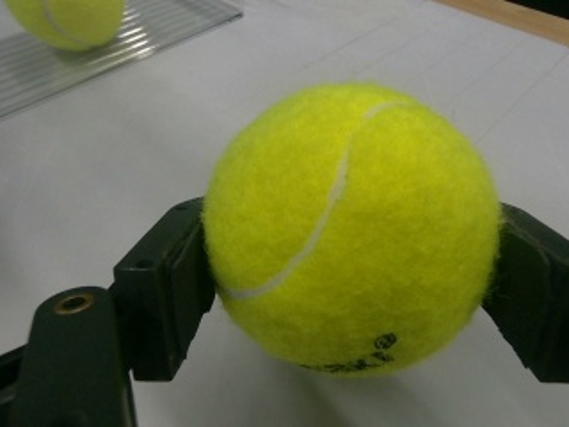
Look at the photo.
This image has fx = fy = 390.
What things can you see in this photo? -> I can see two fuzzy yellow-green balls, black gripper fingers, a clear ridged tray or rack, and a pale surface with a wood-coloured strip at its far edge.
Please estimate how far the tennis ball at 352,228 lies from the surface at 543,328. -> ~4.3 cm.
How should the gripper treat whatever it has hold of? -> Keep a steady, moderate squeeze on both sides so the round ball doesn't slip or roll out.
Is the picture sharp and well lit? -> The lighting is adequate and the middle of the view is fairly clear, though the image is a bit soft and low in resolution.
